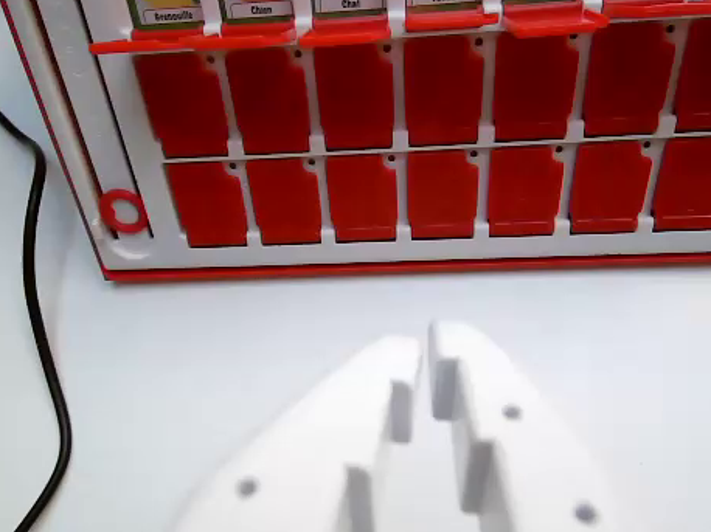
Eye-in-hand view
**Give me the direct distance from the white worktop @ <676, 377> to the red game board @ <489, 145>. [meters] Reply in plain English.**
From the white worktop @ <676, 377> to the red game board @ <489, 145> it is 0.118 m.

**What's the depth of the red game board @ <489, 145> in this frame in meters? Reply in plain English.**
Looking through the camera, the red game board @ <489, 145> is about 0.202 m away.

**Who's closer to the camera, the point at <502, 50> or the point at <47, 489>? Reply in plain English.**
Between the point at <502, 50> and the point at <47, 489>, the lens is nearest to the point at <502, 50>.

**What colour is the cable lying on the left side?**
Black

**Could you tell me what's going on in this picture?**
A pale gripper points towards a red and white game board with rows of flip-down panels, a few of them raised to show picture cards, on a white surface with a cable to the left.

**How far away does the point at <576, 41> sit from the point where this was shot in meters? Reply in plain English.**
The point at <576, 41> sits 0.181 m from the camera.

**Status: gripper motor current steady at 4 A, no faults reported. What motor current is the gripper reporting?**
The gripper motor current is 4 A.

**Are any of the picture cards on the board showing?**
Yes, a few cards are partly visible along the top edge.

